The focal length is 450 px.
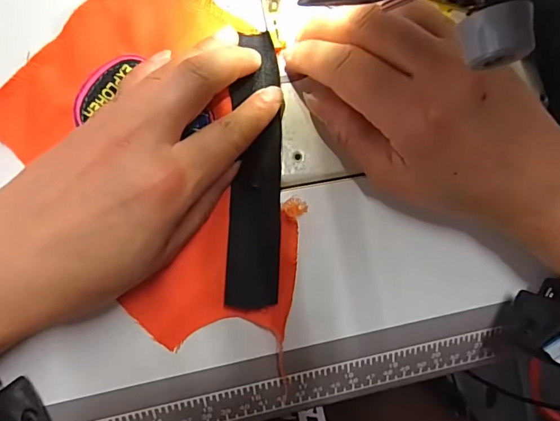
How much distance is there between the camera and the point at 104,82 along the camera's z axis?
0.23 metres

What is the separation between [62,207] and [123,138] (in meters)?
0.04

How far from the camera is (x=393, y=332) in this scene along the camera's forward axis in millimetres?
242

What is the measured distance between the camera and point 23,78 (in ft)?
0.72

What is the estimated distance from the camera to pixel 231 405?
0.24 metres

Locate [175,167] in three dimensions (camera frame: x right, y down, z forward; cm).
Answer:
(-4.3, -1.7, 18.6)

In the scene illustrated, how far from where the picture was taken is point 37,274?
172mm

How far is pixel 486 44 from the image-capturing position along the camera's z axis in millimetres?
122

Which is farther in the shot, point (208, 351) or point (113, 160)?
point (208, 351)

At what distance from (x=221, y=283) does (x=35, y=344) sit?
0.09 m

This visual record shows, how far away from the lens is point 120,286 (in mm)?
190

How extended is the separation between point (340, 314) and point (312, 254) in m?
0.04

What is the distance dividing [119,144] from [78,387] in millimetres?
127

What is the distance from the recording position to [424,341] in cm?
24.8

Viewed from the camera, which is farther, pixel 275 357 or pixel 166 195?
pixel 275 357

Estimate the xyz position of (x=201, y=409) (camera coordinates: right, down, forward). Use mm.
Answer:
(-41, 103, 235)

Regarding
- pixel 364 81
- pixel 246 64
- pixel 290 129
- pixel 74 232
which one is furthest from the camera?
pixel 290 129

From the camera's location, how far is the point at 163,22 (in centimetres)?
23.1

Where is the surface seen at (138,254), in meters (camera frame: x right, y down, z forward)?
(-0.058, 0.018, 0.185)

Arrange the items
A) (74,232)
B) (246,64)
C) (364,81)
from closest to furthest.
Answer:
1. (74,232)
2. (364,81)
3. (246,64)

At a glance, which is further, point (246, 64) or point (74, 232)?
point (246, 64)

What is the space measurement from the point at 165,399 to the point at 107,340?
0.04m

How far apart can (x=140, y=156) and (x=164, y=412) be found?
134 millimetres
